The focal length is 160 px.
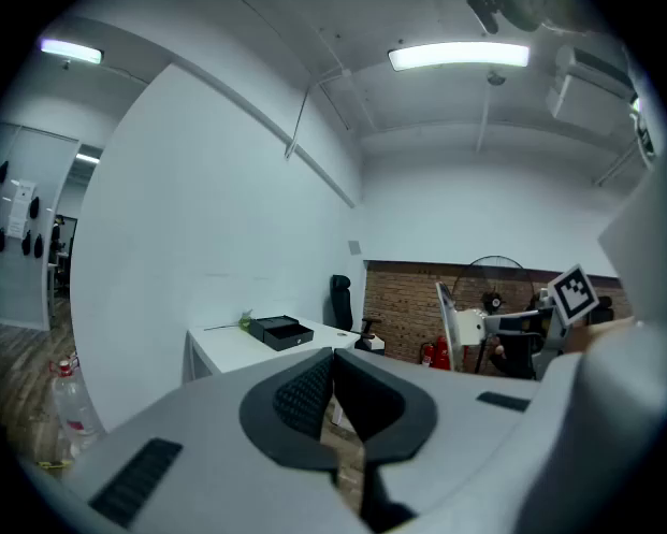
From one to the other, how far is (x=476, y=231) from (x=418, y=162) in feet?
4.30

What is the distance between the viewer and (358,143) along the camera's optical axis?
2.20 meters

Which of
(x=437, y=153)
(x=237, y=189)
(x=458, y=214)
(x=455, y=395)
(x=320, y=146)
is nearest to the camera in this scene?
(x=455, y=395)

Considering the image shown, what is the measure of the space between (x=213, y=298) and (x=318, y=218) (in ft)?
3.87

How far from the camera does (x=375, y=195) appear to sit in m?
2.31

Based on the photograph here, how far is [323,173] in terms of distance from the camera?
5.082ft

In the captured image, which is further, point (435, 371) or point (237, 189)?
point (237, 189)

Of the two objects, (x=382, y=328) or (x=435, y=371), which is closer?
(x=435, y=371)

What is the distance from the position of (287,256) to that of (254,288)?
0.38m

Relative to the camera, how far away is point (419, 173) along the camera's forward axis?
203.1 cm

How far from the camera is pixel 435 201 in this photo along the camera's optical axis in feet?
6.23

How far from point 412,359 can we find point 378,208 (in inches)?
86.79

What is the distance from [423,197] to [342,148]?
1.27 m

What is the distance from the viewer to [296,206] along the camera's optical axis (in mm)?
1323

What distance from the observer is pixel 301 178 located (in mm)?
1331

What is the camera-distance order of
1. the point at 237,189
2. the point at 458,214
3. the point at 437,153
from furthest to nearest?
1. the point at 437,153
2. the point at 458,214
3. the point at 237,189

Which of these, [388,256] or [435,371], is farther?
[388,256]

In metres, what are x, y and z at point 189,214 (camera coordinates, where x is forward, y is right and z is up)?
(0.636, -0.720, 0.266)

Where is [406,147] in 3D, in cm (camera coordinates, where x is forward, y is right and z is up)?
(209.6, 114.6, 187.9)

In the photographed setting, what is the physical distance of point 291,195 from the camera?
1.25m

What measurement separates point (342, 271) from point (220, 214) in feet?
5.12

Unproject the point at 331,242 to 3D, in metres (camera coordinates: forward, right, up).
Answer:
(1.843, -0.025, 0.284)

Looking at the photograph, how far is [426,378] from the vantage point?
60 millimetres
